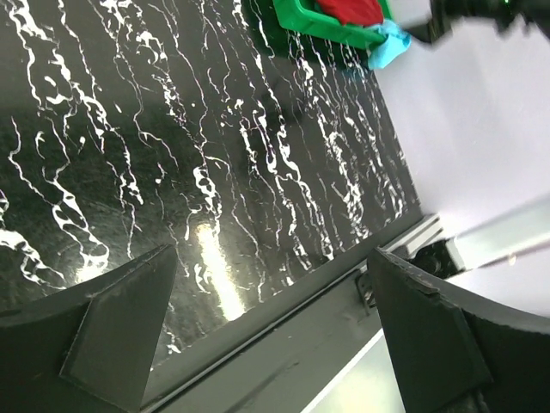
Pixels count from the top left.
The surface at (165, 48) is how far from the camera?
0.451 m
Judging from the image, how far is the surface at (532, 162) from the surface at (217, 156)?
0.672 m
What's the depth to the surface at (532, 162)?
0.707 m
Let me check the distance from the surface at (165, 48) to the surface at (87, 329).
0.458 m
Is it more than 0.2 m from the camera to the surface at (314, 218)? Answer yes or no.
yes
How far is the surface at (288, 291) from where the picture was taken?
0.504 m
